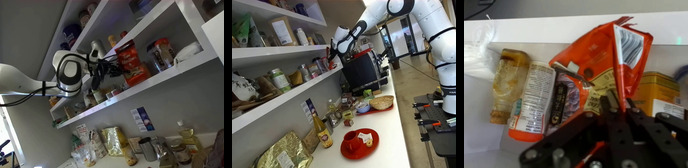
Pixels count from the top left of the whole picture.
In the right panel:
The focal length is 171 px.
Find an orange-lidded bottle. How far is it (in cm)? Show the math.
Location: (533, 100)
Edge pixels: (521, 98), (550, 108)
Apparent span = sqrt((550 - 521)^2 + (108 - 98)^2) = 31 px
Actual span: about 5.6 cm
Depth = focal length * actual span / apparent span = 171 * 5.6 / 31 = 30.9 cm
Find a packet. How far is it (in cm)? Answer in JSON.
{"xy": [591, 53], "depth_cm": 15.2}
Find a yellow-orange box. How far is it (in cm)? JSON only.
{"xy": [657, 90], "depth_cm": 25.6}
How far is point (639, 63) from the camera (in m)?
0.148
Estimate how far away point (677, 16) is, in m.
0.183
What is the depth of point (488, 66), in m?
0.281
